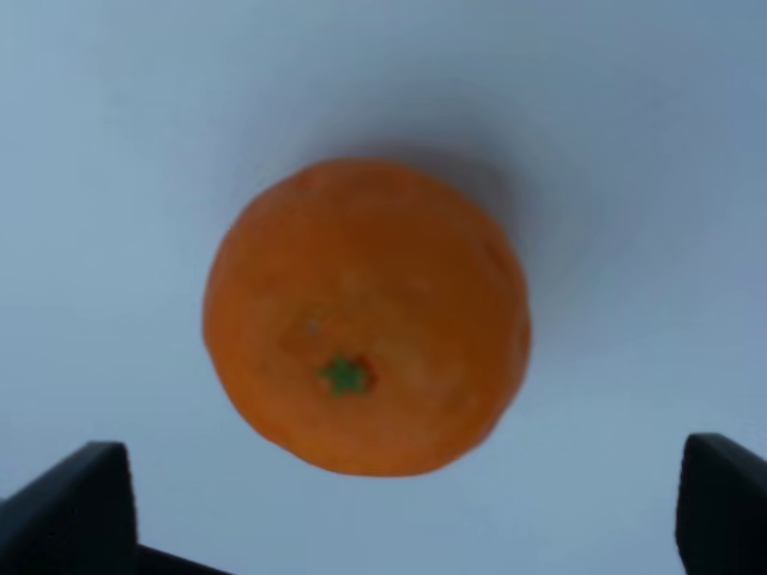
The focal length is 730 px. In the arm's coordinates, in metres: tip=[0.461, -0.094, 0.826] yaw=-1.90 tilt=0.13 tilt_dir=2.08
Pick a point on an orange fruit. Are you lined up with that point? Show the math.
Orange fruit: pixel (366, 319)
Spot straight below the gripper: (407, 360)
Error right in the picture ≈ -0.008 m
Error up in the picture ≈ 0.008 m
Picture right, in the arm's axes = (cos(yaw), sin(yaw)) = (cos(-1.90), sin(-1.90)) = (-0.323, -0.946)
Picture up, in the arm's axes = (-sin(yaw), cos(yaw)) = (0.946, -0.323)
Move = error right · picture right + error up · picture up = -0.008 · (-0.323, -0.946) + 0.008 · (0.946, -0.323) = (0.010, 0.005) m
Target = tip + move = (0.461, -0.094) + (0.010, 0.005) = (0.471, -0.089) m
Distance to move = √(0.010² + 0.005²) = 0.011 m
Lined up (within 0.02 m)? 0.011 < 0.02, so yes
